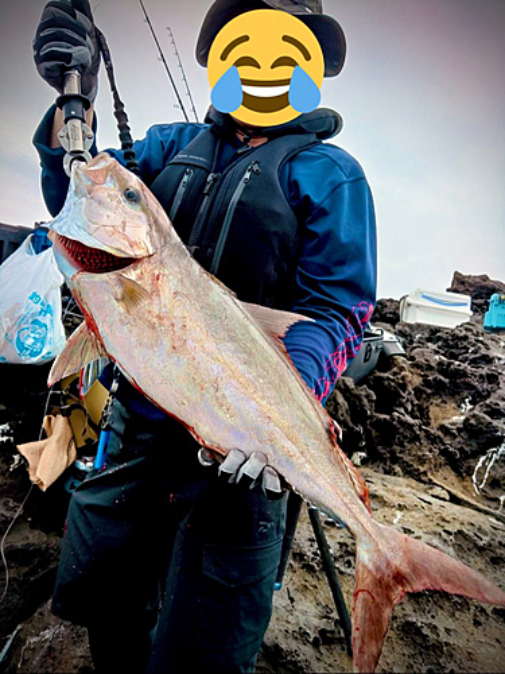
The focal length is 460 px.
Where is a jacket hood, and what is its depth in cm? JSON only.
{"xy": [296, 126], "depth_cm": 84.8}
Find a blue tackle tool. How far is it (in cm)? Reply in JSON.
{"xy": [105, 426], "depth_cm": 89.2}
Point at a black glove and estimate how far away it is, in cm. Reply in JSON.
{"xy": [245, 471], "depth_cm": 58.0}
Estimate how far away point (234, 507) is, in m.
0.71
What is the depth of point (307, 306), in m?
0.77
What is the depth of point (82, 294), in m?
0.61
